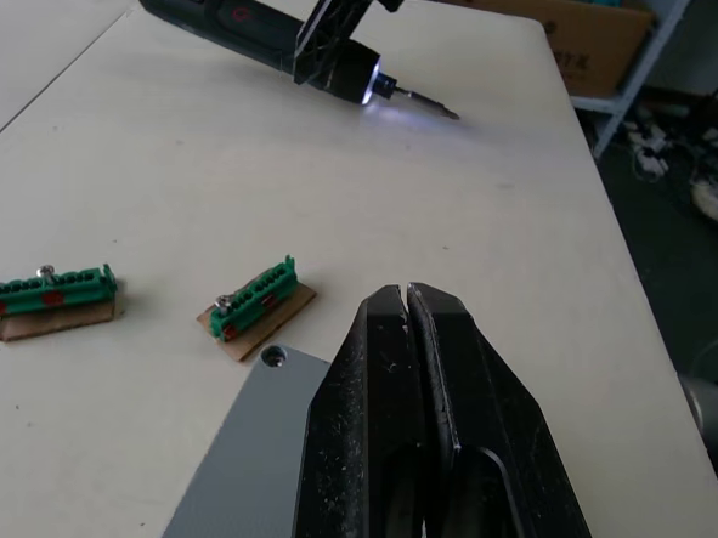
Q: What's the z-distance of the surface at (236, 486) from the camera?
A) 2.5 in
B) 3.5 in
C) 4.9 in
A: C
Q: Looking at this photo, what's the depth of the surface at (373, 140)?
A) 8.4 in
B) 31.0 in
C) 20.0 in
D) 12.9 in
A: D
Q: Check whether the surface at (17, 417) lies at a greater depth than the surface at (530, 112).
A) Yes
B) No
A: B
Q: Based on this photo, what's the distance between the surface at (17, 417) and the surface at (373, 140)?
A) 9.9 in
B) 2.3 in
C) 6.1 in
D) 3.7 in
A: A
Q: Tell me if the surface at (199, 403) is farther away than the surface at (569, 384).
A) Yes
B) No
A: B
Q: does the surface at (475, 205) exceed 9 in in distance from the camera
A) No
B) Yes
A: B
